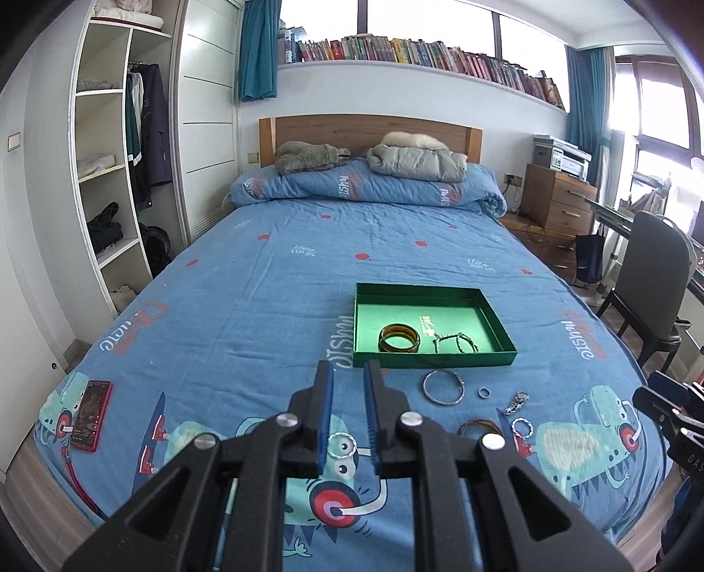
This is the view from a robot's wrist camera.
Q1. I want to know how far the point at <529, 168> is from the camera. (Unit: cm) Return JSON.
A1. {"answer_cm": 159.0}

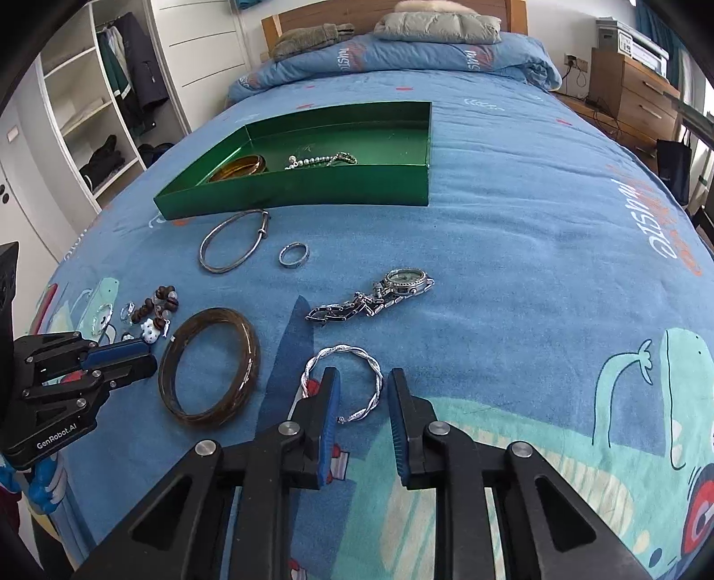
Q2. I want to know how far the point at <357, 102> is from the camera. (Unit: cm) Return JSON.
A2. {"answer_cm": 45.4}

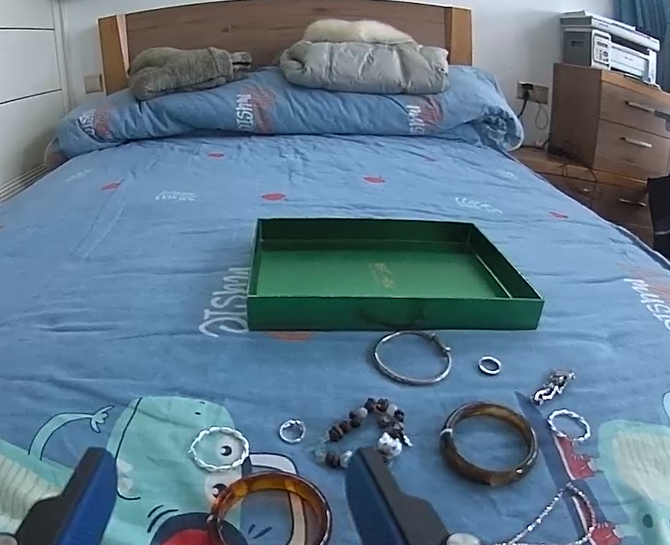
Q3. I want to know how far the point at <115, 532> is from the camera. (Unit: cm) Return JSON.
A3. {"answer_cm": 22.8}

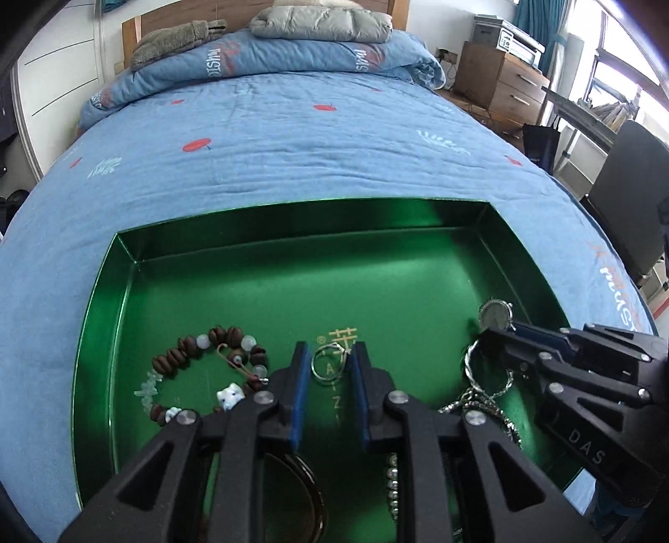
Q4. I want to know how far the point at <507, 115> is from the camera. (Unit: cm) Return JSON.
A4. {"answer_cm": 104.1}

